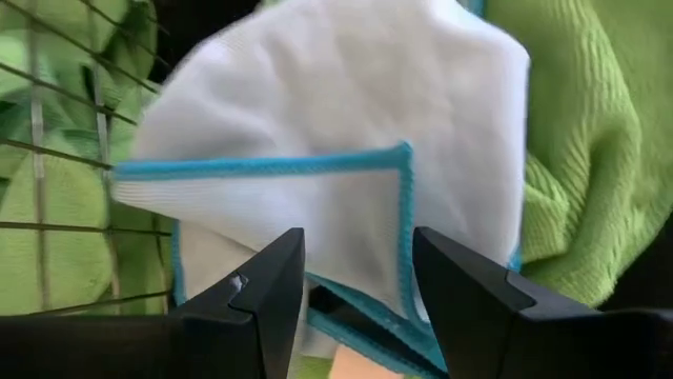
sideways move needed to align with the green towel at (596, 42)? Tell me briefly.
3.3 in right.
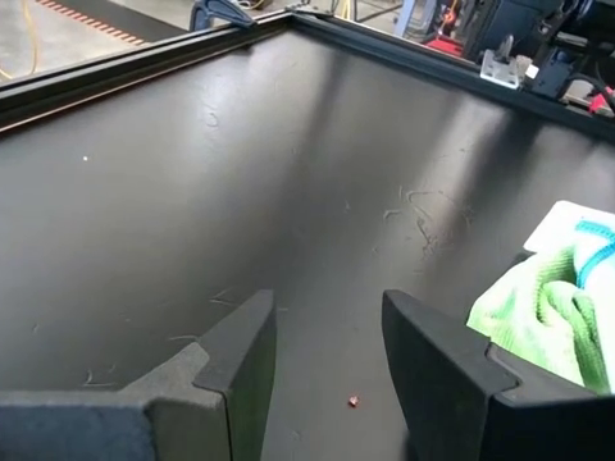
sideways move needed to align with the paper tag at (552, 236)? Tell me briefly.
6.0 in right.
